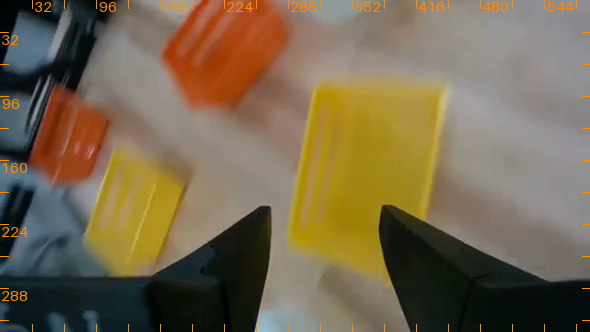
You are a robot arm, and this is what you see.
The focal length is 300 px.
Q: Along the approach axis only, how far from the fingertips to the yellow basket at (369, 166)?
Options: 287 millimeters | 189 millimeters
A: 189 millimeters
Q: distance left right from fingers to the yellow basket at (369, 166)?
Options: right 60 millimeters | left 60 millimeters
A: right 60 millimeters
